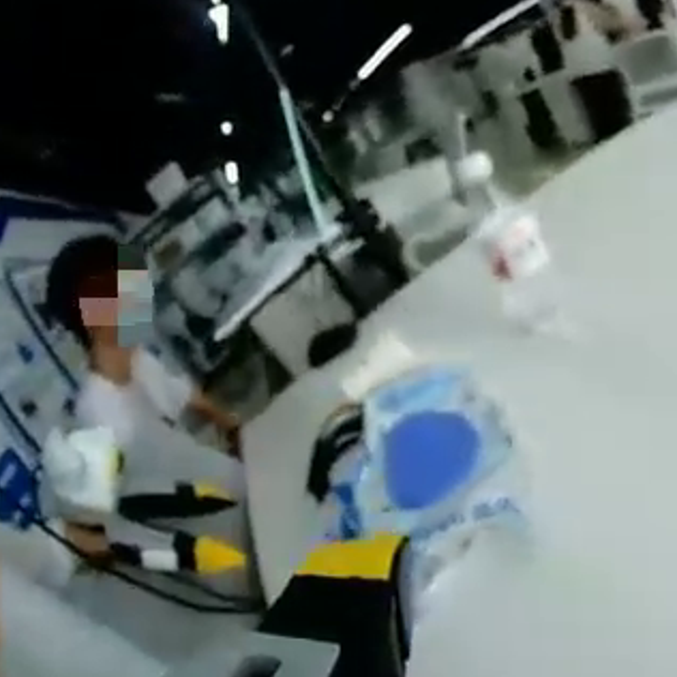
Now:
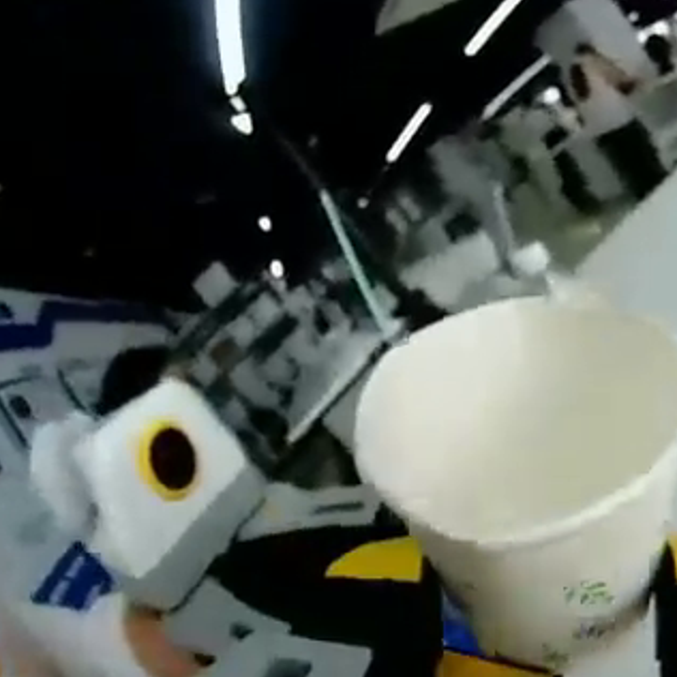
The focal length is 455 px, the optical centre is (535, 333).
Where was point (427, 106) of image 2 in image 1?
[407, 27]
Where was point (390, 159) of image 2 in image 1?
[361, 76]
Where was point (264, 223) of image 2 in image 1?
[226, 128]
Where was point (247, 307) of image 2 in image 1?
[196, 211]
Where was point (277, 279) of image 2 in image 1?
[231, 185]
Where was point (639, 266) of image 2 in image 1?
[589, 202]
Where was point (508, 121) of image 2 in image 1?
[486, 53]
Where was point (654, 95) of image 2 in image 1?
[638, 47]
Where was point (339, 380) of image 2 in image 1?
[271, 282]
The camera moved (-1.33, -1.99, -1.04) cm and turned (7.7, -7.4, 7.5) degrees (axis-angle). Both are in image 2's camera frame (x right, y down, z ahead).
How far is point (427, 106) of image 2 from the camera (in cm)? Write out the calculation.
Match in image 1: (407, 27)
Lens distortion: too large to triangulate
Depth by eye ≈ 382.2 cm
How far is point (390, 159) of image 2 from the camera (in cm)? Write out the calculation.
Match in image 1: (361, 76)
Lens distortion: too large to triangulate
Depth by eye ≈ 398.0 cm
